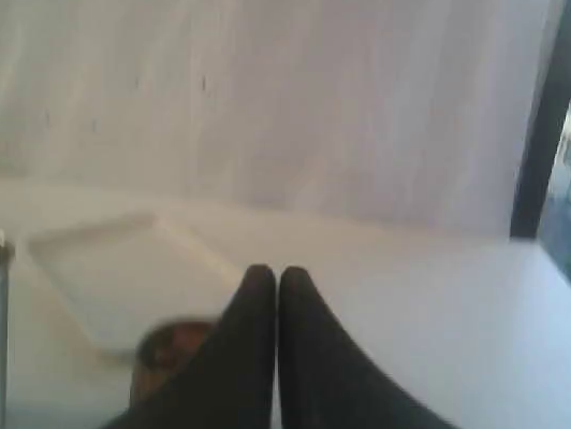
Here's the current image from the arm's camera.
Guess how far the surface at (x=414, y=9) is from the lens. 65.5 cm
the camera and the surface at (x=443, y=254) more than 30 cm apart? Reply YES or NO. YES
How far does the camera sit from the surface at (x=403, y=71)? 68.5 cm
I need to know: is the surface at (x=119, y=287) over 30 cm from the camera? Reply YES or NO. YES
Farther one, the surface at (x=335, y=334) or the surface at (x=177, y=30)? the surface at (x=177, y=30)
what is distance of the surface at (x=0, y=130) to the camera 78.8 cm
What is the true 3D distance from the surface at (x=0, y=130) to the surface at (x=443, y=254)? 66.7 cm
